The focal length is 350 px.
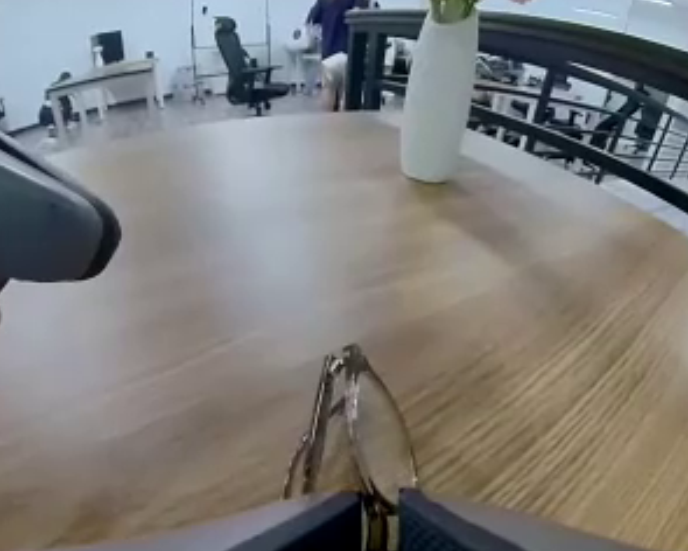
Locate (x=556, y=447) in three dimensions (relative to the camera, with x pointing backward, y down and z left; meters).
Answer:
(-0.138, 0.081, -0.101)

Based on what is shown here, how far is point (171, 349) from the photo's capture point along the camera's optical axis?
0.605 feet

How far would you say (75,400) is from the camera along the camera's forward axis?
0.15 metres

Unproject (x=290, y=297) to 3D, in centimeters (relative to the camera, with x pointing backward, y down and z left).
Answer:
(-22.4, 1.4, 3.4)

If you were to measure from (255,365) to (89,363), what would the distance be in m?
0.10

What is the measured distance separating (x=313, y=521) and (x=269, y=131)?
1.969ft

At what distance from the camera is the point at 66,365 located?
0.561 ft

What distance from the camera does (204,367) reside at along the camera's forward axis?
175mm

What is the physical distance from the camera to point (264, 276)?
0.24 meters

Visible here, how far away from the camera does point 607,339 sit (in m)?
0.20

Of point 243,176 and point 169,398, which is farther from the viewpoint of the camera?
point 243,176

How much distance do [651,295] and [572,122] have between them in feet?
11.60

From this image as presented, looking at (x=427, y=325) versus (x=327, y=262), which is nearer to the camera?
(x=427, y=325)

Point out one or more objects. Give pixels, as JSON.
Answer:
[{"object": "glasses", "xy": [357, 421]}]

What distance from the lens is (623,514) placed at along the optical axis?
0.348 ft

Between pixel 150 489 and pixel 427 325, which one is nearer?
pixel 150 489

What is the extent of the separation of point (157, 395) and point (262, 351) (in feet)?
0.19

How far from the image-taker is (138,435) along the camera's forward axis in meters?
0.14
